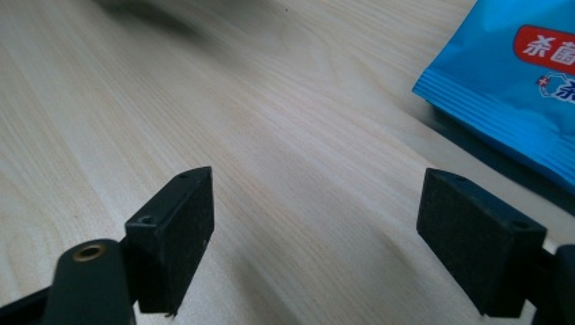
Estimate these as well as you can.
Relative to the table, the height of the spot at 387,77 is 0 inches.
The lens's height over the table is 4 inches.
